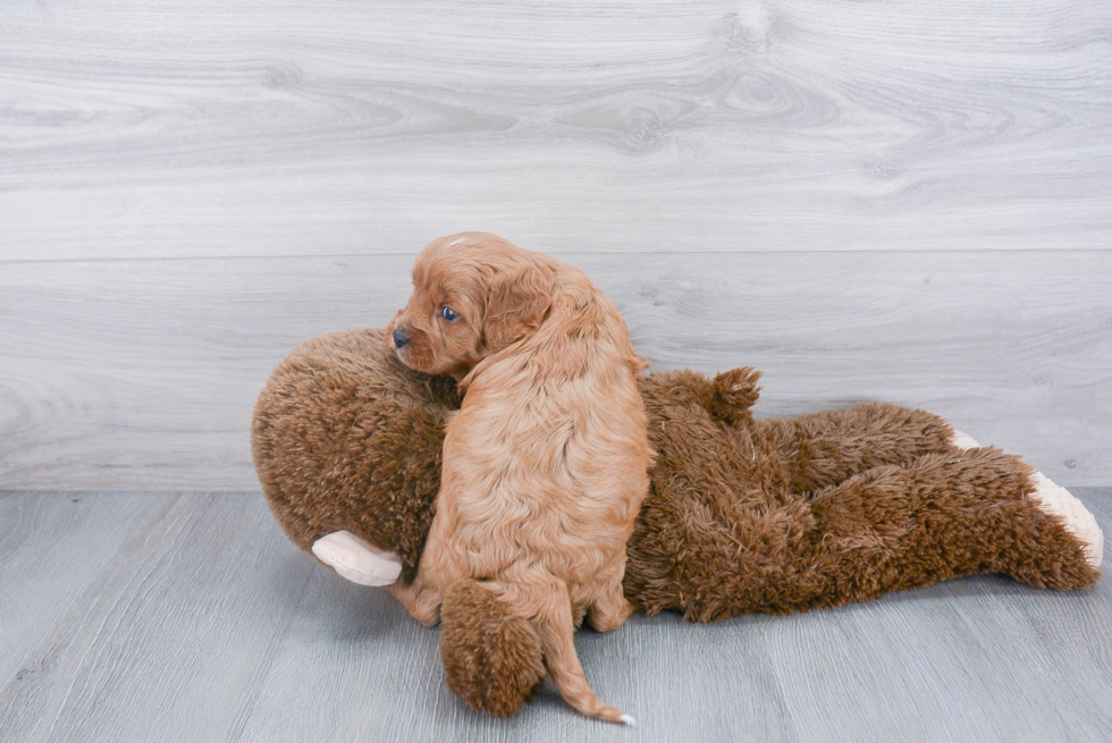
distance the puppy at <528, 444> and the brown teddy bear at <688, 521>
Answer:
Looks like 13.2 cm.
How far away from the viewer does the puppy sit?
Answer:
The depth is 54.0 cm.
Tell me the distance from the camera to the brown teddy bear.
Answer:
Its depth is about 61.2 cm.
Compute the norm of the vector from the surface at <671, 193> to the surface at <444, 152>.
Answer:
Roughly 16.0 cm.
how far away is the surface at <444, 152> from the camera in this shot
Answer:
It's about 68.7 cm away.
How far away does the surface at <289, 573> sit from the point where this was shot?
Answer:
Close to 67.2 cm.
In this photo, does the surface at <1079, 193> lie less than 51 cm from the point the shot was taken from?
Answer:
no
